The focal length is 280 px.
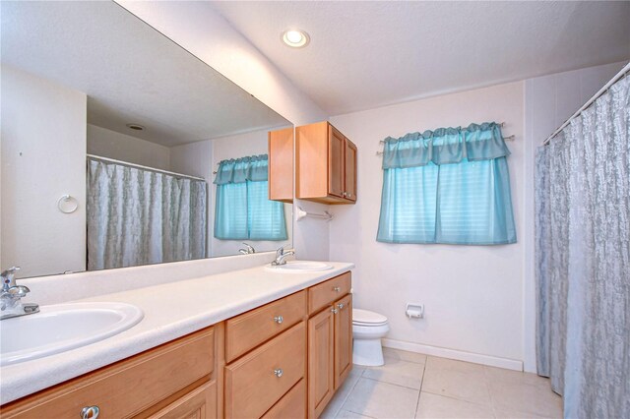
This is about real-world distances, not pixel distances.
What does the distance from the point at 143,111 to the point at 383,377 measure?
7.62 ft

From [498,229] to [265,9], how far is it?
2286 millimetres

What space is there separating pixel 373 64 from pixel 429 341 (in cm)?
239

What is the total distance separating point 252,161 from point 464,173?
1.76 meters

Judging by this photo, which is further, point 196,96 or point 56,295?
point 196,96

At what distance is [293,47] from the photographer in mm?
1900

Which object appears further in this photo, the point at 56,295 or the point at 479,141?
the point at 479,141

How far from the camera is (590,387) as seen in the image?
1379 mm

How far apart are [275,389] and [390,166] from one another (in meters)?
2.06

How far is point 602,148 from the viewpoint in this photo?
1308mm

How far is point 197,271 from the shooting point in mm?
1472

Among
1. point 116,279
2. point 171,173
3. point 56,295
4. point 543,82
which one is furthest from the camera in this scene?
point 543,82

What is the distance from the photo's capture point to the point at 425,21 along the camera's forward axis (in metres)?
1.65

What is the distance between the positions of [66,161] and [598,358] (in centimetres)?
238

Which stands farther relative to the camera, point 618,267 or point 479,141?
point 479,141

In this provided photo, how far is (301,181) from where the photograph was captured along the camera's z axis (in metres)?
2.27

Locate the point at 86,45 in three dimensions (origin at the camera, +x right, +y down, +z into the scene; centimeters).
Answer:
(-87, -62, 106)

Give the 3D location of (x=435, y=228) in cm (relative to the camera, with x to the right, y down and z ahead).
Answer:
(106, 17, 245)

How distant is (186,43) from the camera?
4.70 ft

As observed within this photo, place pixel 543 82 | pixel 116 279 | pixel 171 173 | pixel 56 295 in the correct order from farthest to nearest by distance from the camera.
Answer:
pixel 543 82
pixel 171 173
pixel 116 279
pixel 56 295

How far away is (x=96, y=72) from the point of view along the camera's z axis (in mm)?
1085

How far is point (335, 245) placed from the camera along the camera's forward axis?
2.93 m

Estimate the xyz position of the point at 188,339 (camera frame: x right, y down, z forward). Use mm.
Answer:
(-359, 370, 789)
